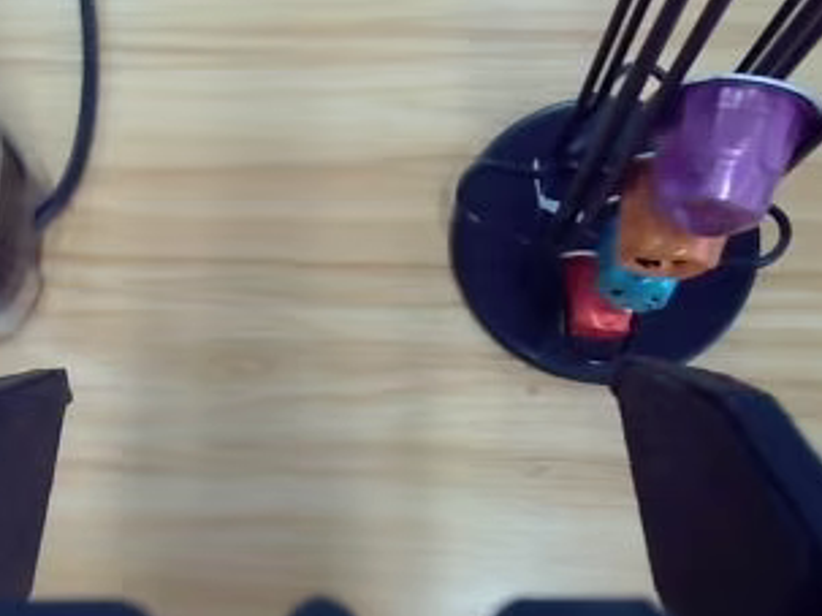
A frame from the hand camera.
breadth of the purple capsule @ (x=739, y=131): 25 millimeters
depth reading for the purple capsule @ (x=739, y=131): 172 millimeters
